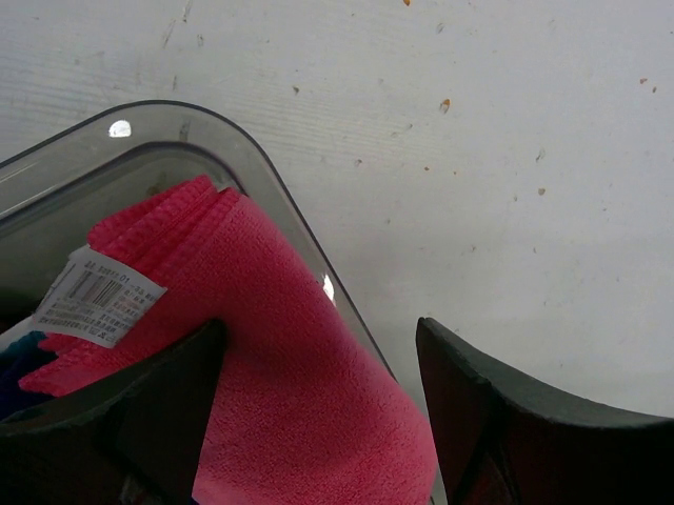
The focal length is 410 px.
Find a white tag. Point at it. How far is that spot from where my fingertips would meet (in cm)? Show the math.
Where the fingertips would meet: at (321, 323), depth ≈ 14.8 cm
White tag: at (99, 297), depth ≈ 12.2 cm
Forward = object depth - fingertip depth = 12.2 - 14.8 = -2.6 cm
Right of the fingertips ≈ -6.5 cm
Down from the fingertips ≈ -1.2 cm
Straight-line distance = √(forward² + right² + down²) = √((-2.6)² + (-6.5)² + (-1.2)²) = 7.1 cm
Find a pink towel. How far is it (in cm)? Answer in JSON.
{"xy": [312, 425], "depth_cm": 16.0}
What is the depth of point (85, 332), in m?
0.12
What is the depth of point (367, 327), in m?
0.30
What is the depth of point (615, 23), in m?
0.29
